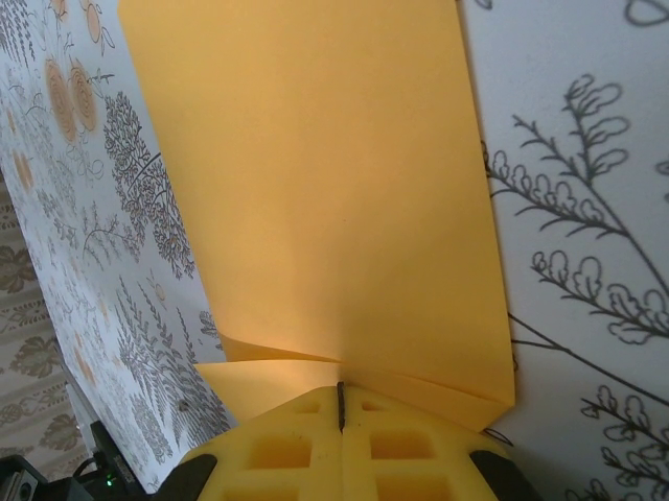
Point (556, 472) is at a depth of 2.4 inches.
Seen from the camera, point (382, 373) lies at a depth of 3.3 inches.
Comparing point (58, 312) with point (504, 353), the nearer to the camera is point (504, 353).
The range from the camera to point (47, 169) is 10.8 inches.
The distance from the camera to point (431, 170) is 2.4 inches.
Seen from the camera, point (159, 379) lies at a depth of 8.4 inches.
